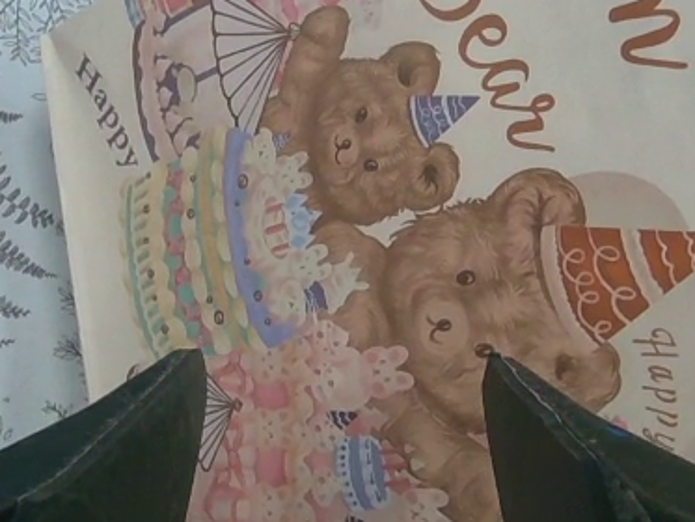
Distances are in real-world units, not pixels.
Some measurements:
Q1. distance the point at (440, 19) and the point at (56, 220)
A1. 7.3 inches.

Q2. Under 4 inches from the camera, the point at (218, 401)?
A2. No.

Q3. Camera-to-point at (56, 220) range?
A3. 11.7 inches.

Q4. Tell me the distance from the viewpoint to the point at (282, 332).
A4. 8.2 inches.

Q5. Is the separation between the point at (371, 315) and the camera under 11 inches?
A5. Yes.

Q6. Tell me how far into the scene the point at (559, 66) sits, measured from the camera.
A6. 6.7 inches.

Q7. For this image, determine the depth of the point at (602, 222).
A7. 6.5 inches.

